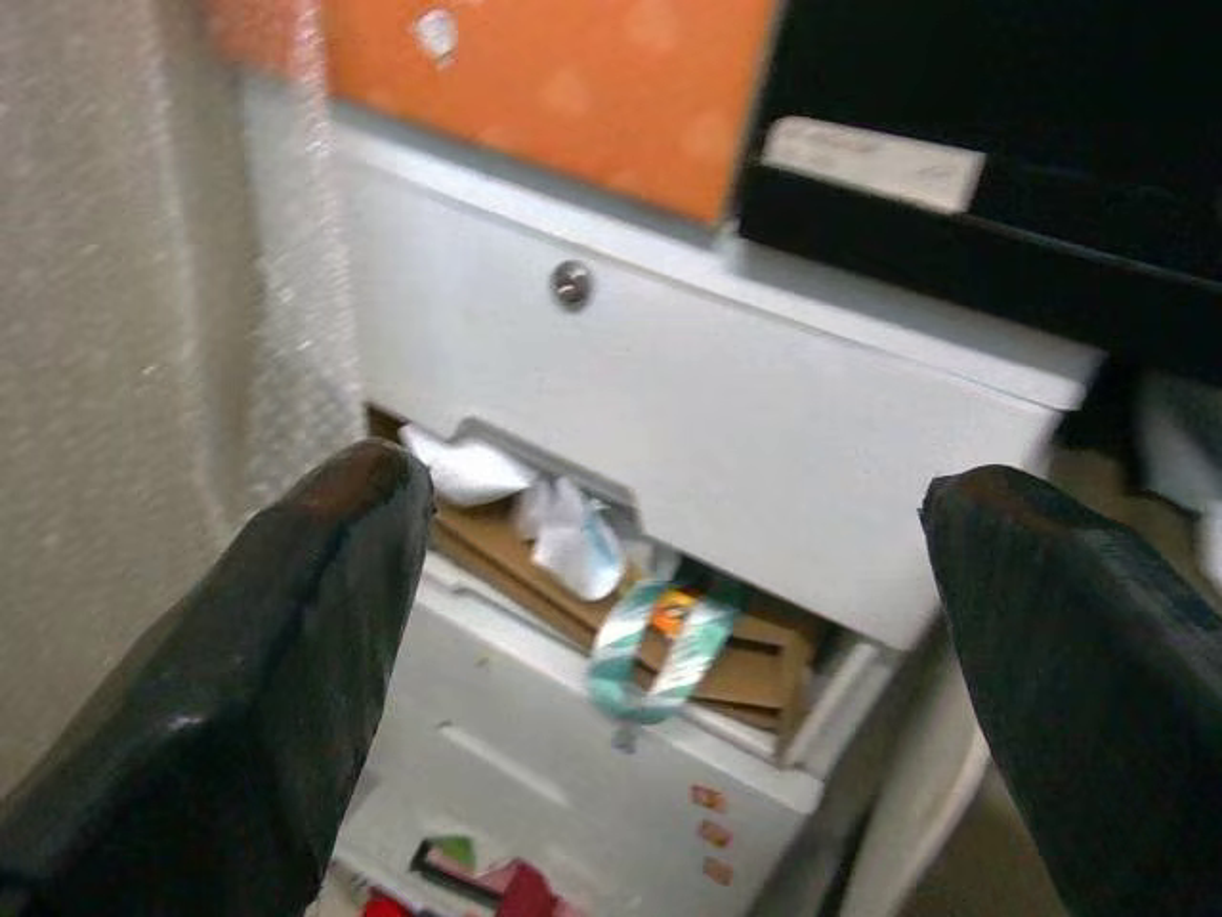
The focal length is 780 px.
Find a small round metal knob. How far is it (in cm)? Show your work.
Pixel: (568, 287)
Edges: (556, 268), (589, 302)
Apparent size = √((589 - 556)² + (302 - 268)²) = 47 px
Actual size ≈ 2.3 cm
Depth = focal length × actual size / apparent size = 780 × 2.3 / 47 = 38.2 cm
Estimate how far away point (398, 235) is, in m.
0.403
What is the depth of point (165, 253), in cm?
35.2
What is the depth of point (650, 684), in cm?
46.8
